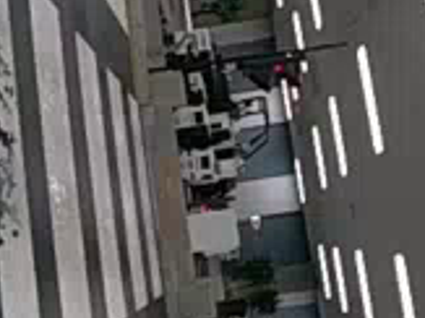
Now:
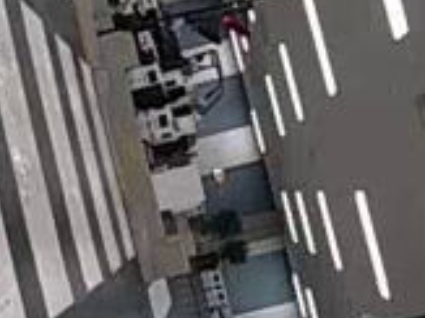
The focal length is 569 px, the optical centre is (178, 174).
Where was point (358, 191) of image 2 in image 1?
[397, 254]
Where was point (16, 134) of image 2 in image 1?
[56, 163]
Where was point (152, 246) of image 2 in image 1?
[180, 287]
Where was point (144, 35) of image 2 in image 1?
[195, 76]
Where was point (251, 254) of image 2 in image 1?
[282, 305]
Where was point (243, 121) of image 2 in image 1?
[286, 169]
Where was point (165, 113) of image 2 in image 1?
[208, 154]
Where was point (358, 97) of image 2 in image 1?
[405, 158]
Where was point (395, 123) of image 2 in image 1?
out of view
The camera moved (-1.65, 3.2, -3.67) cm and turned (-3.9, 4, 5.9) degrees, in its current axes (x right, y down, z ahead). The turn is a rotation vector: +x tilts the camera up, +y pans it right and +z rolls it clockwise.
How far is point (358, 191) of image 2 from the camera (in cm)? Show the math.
In image 1: (397, 254)
Lens distortion: small
Without the rotation = (397, 254) rotated by (3.9, -4, -5.9) degrees = (356, 193)
Parallax in x = 356 − 358 = -2 px, too small to triangulate
Estimated depth ≈ 656.0 cm
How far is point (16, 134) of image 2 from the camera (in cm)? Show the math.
In image 1: (56, 163)
Lens distortion: small
Without the rotation = (56, 163) rotated by (3.9, -4, -5.9) degrees = (11, 139)
Parallax in x = 11 − 16 = -5 px, too small to triangulate
Estimated depth ≈ 339.6 cm
